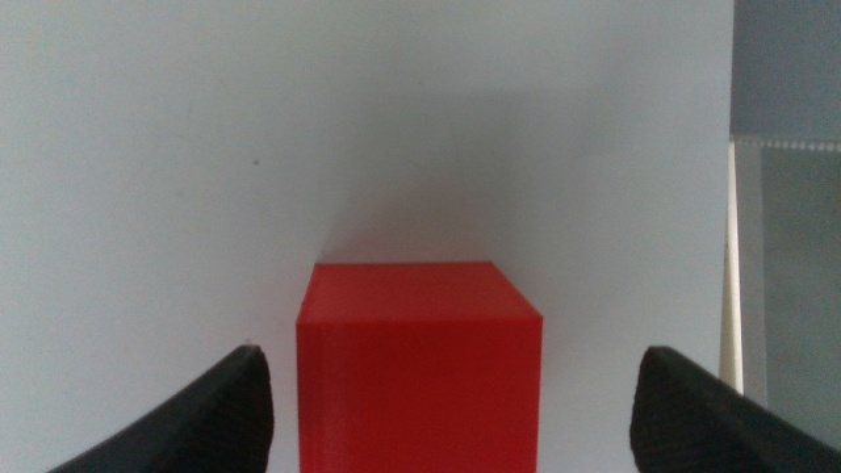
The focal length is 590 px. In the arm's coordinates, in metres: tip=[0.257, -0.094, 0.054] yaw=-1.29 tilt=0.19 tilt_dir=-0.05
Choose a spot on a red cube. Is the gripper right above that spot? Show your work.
Red cube: pixel (418, 361)
Spot straight below the gripper: (451, 385)
Gap right in the image: about -0.007 m
Gap up in the image: about 0.006 m
Image right, in the arm's axes = (cos(yaw), sin(yaw)) = (cos(-1.29), sin(-1.29)) = (0.277, -0.961)
Image up, in the arm's axes = (-sin(yaw), cos(yaw)) = (0.961, 0.277)
Move = gap right * image right + gap up * image up = -0.007 * (0.277, -0.961) + 0.006 * (0.961, 0.277) = (0.004, 0.008) m
Target = tip + move = (0.257, -0.094) + (0.004, 0.008) = (0.261, -0.086) m
Distance to move = sqrt(0.004^2 + 0.008^2) = 0.009 m
Lined up (within 0.02 m)? 0.009 < 0.02, so yes
